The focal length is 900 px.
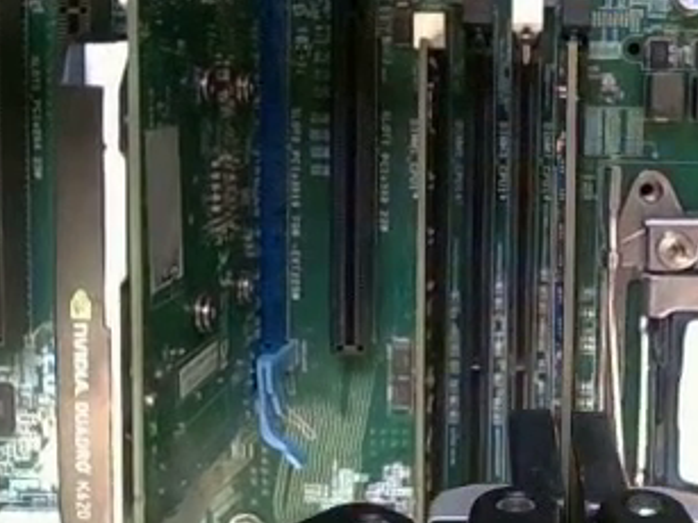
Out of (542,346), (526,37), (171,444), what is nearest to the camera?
(171,444)

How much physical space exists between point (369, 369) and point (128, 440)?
75mm

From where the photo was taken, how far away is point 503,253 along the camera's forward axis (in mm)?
202

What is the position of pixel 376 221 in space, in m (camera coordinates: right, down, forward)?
(0.007, -0.009, 0.208)

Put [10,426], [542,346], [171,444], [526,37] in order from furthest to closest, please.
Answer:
1. [10,426]
2. [542,346]
3. [526,37]
4. [171,444]

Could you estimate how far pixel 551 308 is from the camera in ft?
0.663

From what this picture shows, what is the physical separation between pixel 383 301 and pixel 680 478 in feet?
0.260

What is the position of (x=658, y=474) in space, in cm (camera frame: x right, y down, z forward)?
(7.1, 4.9, 20.2)

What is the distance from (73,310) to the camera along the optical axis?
0.487 ft

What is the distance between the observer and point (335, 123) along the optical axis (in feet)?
0.670

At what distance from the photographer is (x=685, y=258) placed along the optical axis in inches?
7.59

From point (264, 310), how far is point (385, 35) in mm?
67

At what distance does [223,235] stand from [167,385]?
0.034 metres

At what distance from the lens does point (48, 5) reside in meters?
0.213

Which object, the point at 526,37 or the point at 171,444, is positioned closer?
the point at 171,444

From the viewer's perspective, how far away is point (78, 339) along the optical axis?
0.149m

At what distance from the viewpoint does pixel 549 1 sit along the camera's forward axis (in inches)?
7.58

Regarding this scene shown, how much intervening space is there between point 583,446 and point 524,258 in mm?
71

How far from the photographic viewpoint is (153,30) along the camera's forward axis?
0.472ft

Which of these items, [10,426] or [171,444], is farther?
[10,426]

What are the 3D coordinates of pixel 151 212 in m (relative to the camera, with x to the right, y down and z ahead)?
(-0.031, -0.008, 0.147)

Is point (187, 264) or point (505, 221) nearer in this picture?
point (187, 264)
